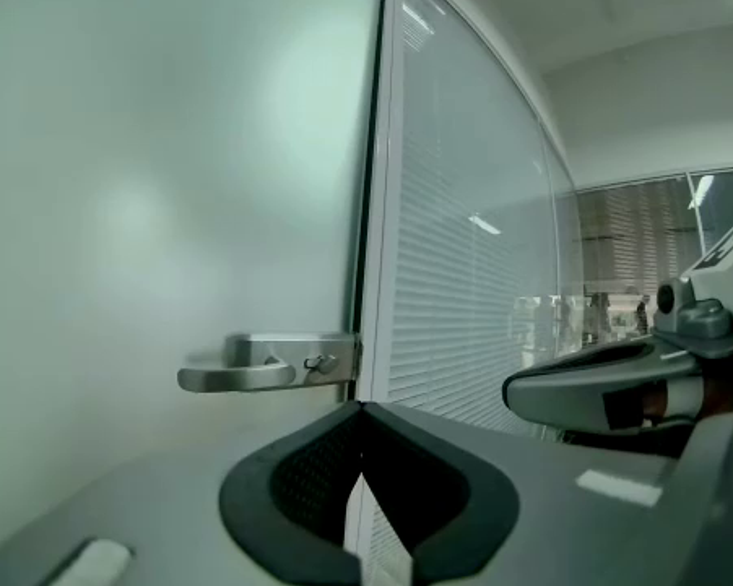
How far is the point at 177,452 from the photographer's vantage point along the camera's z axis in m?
0.21

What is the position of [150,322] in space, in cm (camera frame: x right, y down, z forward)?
(-22.9, 3.2, 20.8)

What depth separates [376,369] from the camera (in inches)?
14.03

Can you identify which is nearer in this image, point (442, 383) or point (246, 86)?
point (246, 86)

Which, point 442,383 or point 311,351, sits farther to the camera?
point 442,383

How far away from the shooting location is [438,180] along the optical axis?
47.3 cm

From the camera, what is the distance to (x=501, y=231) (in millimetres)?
649

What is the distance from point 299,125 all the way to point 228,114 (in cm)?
10.3

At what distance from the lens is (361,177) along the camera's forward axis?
377 millimetres

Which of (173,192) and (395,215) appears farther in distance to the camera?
(395,215)

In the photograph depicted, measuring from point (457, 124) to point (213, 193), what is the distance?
1.975 feet

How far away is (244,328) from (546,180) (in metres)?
1.51

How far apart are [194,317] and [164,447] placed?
6.32 inches

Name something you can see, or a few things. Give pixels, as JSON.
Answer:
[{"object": "handle", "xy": [264, 367]}]

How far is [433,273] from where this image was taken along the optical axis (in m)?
0.45

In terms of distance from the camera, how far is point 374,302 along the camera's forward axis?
0.36 m

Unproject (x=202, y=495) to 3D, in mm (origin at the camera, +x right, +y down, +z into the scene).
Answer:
(-207, 260, 222)

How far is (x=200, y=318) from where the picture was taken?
9.53 inches
